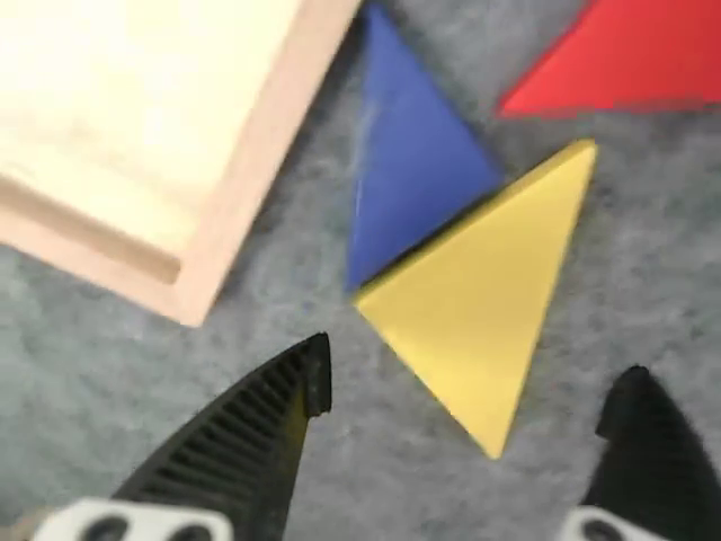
### Need depth of the blue triangle at [410, 158] from the camera.
4.7 in

### I want to know how far the surface at [314, 143] is from the camera.
4.9 in

### which is nearer, the surface at [80, 406] or the surface at [156, 264]
The surface at [156, 264]

### What distance separates the surface at [80, 406] from the yellow triangle at [486, 306]?
5.0 in

### Between the blue triangle at [410, 158] and the wooden tray at [242, 179], what's the distance?
1.6 in

### Estimate the distance between the camera and the yellow triangle at [486, 306].
5.1 in

### camera to the wooden tray at [242, 179] distance pls
4.7 in

### Does the surface at [364, 516] or the surface at [104, 165] sit farther from the camera?
The surface at [364, 516]

